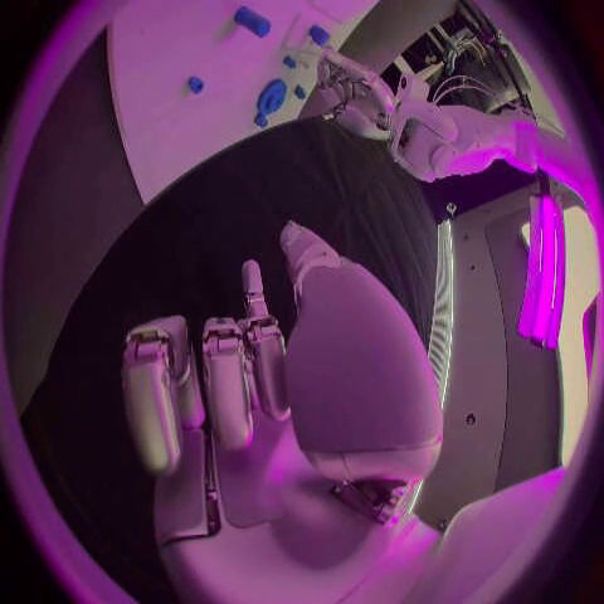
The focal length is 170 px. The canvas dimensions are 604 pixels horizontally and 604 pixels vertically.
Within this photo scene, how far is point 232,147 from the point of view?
0.859 feet

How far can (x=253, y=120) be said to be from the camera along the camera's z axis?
9.39 inches

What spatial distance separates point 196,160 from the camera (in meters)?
0.21

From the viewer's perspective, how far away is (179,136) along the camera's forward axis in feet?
0.47

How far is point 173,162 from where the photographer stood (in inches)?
6.67

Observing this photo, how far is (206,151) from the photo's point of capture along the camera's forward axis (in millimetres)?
214

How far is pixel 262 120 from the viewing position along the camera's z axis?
24.0 cm

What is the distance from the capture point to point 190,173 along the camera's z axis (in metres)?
0.22

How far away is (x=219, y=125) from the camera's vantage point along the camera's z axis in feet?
0.62

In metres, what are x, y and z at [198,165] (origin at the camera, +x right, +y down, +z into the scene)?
(-0.170, -0.186, 0.223)
